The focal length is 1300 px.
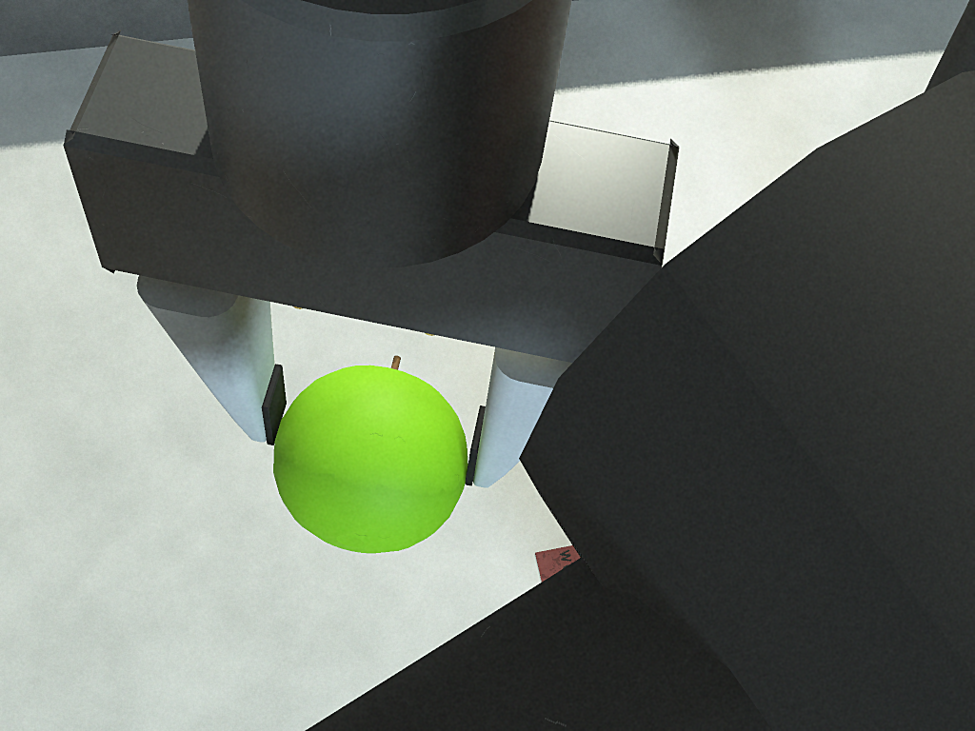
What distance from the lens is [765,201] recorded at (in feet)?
0.531

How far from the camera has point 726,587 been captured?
16.3 centimetres

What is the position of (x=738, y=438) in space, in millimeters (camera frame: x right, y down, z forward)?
(31, 9, 160)

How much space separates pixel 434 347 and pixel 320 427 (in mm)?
434

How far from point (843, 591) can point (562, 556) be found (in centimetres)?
62.1

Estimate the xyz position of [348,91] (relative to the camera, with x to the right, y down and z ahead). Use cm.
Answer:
(-2.4, -4.7, 22.2)

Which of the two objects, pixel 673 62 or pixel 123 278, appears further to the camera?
pixel 673 62

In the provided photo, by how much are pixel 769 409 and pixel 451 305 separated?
0.160m

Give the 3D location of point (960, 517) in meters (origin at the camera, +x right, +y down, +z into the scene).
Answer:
(0.053, 0.017, 0.147)

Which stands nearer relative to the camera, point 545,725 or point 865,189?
point 865,189

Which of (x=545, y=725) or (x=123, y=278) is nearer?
(x=545, y=725)

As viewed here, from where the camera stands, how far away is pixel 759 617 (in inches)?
6.31

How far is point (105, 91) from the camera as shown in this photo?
0.947 ft

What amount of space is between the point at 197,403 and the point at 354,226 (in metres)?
0.577

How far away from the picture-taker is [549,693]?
18.1cm

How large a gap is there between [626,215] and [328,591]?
517mm

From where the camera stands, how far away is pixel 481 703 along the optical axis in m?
0.187

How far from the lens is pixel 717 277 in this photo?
16.2 cm

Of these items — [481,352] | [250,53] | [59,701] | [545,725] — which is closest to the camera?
[545,725]

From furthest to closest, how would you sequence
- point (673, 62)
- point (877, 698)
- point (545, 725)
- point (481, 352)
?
point (673, 62) → point (481, 352) → point (545, 725) → point (877, 698)

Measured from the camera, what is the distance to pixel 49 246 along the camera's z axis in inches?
33.72

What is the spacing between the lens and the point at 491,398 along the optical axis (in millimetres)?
351
